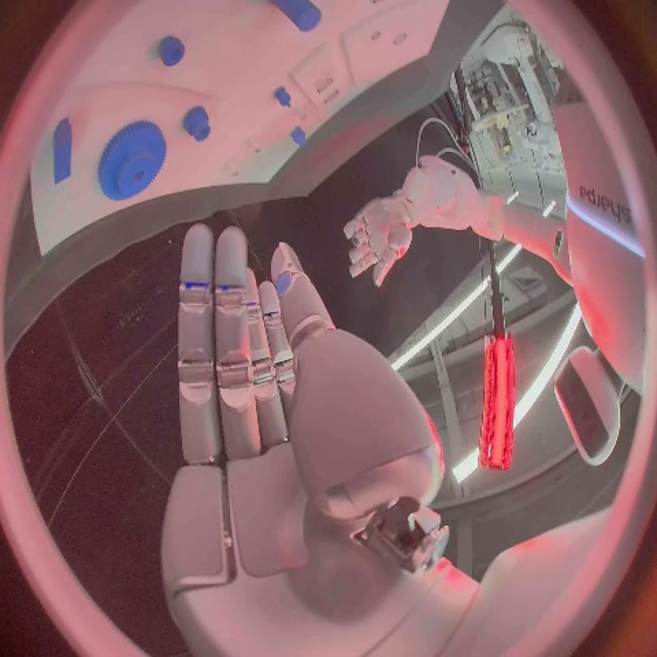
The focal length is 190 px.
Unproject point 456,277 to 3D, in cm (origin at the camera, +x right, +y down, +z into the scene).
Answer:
(106.6, -32.6, 122.1)

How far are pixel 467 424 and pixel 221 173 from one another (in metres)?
3.226

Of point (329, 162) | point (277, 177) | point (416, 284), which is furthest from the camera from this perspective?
point (416, 284)

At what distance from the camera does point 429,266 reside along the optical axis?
1145 millimetres

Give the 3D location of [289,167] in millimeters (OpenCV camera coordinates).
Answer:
(-76, -298, 363)

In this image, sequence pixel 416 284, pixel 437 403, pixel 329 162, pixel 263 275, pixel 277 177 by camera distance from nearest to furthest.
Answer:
1. pixel 277 177
2. pixel 329 162
3. pixel 263 275
4. pixel 416 284
5. pixel 437 403

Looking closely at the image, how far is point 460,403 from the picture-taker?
7.225ft

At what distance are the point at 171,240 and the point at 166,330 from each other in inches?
10.33

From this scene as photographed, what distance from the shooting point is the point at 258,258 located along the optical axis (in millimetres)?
798

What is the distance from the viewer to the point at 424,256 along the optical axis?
111.7cm

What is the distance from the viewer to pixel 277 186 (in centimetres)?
41.8

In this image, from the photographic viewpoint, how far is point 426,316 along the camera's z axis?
126.5 centimetres

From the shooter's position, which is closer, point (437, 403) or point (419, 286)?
point (419, 286)

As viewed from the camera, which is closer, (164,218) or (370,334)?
(164,218)

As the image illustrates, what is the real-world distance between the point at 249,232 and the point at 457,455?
2450 millimetres

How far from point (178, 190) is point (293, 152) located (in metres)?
0.238

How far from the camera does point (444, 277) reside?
119.5 centimetres

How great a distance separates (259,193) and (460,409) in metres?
3.090

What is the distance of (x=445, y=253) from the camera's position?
44.53 inches

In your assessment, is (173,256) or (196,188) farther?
(173,256)

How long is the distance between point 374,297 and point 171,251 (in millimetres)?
1094

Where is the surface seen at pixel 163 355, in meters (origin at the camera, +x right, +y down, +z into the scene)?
(-0.571, 0.077, 0.519)

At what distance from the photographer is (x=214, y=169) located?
18.4 cm
